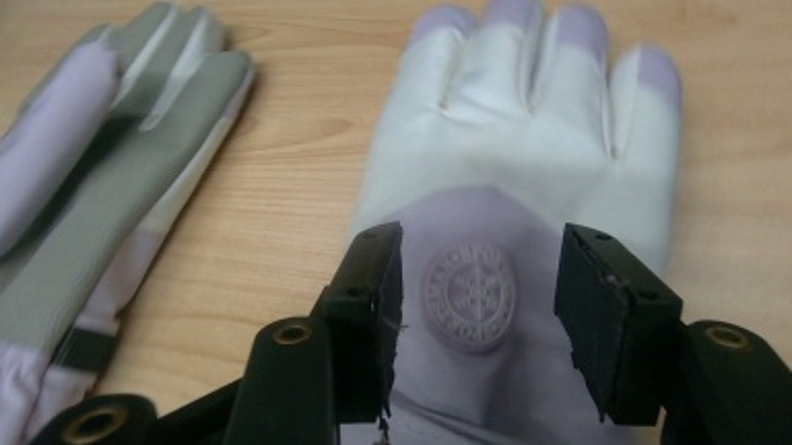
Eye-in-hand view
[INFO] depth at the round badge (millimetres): 103
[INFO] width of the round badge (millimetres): 21
